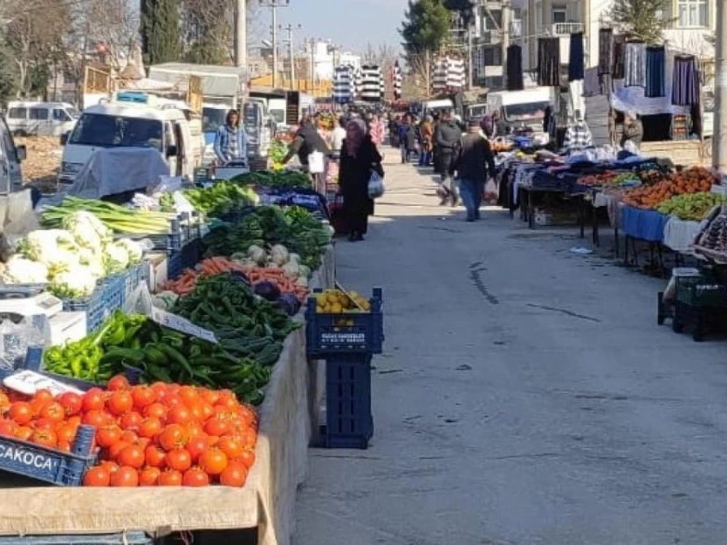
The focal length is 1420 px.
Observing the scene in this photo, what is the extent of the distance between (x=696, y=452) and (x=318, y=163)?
17197 millimetres

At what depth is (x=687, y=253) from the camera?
1525 cm

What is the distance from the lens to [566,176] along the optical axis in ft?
76.8

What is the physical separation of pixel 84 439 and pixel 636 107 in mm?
26837

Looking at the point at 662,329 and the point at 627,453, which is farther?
the point at 662,329

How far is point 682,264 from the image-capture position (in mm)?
17694

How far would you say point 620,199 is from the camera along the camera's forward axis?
18.9 metres

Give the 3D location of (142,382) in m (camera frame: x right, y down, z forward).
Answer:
(-0.93, 0.47, 6.03)

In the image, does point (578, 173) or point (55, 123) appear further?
point (55, 123)

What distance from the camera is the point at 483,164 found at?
2570 centimetres

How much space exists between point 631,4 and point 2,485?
2741 inches

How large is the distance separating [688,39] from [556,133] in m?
41.2

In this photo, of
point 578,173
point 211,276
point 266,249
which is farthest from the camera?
point 578,173

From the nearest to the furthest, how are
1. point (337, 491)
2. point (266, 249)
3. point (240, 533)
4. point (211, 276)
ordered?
point (240, 533), point (337, 491), point (211, 276), point (266, 249)

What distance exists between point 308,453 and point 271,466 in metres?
2.88

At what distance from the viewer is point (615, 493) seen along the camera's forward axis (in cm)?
759

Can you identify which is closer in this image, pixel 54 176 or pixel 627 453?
pixel 627 453

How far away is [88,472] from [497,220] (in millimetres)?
21939

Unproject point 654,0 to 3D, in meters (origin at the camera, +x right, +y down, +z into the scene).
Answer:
(14.65, -13.69, 71.00)

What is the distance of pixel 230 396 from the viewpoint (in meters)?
5.76

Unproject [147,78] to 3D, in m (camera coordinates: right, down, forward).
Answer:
(-5.84, -5.25, 38.67)

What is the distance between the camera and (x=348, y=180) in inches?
870

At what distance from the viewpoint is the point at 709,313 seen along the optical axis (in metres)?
12.6
